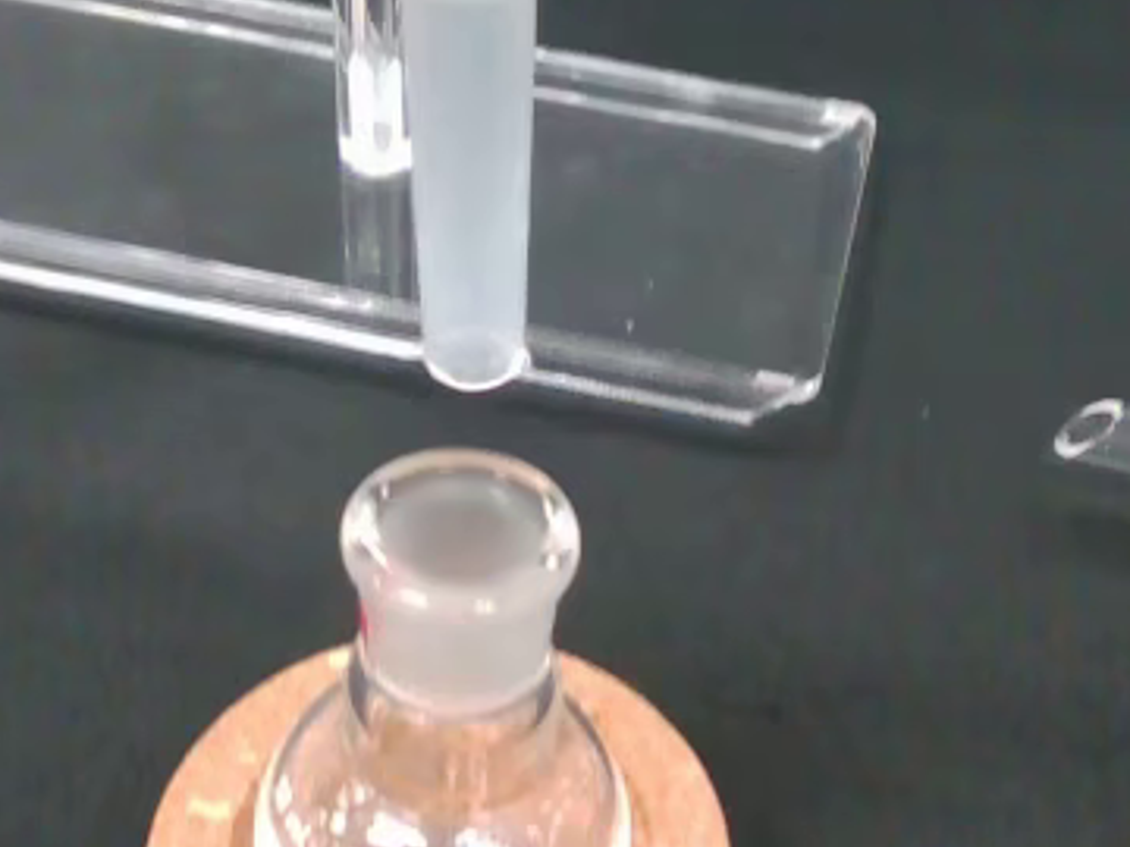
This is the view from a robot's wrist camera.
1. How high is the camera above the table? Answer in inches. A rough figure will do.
10 inches
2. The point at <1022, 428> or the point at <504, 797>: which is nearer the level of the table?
The point at <1022, 428>
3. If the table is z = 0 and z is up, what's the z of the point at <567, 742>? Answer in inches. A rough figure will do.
2 inches
